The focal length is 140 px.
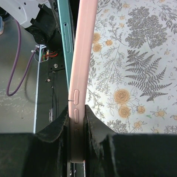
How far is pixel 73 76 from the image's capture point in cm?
10.0

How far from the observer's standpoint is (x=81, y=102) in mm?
105

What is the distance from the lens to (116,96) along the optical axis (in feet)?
1.271

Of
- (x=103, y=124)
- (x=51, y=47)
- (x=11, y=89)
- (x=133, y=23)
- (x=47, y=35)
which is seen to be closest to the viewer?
(x=103, y=124)

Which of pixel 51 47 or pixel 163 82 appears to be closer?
pixel 163 82

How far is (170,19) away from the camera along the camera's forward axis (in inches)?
15.98

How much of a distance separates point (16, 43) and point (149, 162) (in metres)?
0.693

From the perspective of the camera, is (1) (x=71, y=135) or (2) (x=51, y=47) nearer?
(1) (x=71, y=135)

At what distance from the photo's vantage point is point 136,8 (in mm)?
453

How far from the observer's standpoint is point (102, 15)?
49.1cm

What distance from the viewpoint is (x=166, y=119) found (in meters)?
0.333

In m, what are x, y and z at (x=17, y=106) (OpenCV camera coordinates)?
(-0.251, 0.063, 0.490)

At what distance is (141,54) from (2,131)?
51.0cm

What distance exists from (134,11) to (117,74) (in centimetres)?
21.4

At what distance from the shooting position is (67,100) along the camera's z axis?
17.53 inches

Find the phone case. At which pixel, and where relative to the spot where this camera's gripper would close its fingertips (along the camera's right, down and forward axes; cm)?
(82, 55), offset (0.8, -4.3, -5.1)

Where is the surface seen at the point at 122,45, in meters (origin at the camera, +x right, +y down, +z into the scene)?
(0.100, -0.126, 0.430)

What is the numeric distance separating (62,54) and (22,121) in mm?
260
